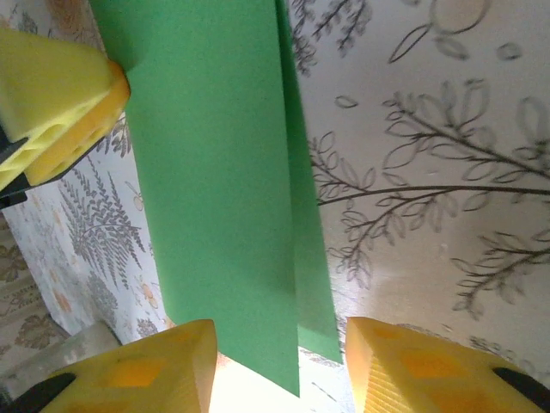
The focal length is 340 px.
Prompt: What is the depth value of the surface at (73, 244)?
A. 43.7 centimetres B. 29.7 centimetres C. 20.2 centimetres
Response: B.

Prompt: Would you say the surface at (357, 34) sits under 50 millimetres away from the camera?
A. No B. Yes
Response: A.

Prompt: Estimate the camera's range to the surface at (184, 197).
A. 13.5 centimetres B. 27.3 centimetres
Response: A.

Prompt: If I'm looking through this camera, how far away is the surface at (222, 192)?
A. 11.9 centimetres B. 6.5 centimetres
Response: A.

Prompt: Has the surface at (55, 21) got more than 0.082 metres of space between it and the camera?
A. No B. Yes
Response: B.

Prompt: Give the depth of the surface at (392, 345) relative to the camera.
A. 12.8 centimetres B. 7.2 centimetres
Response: B.

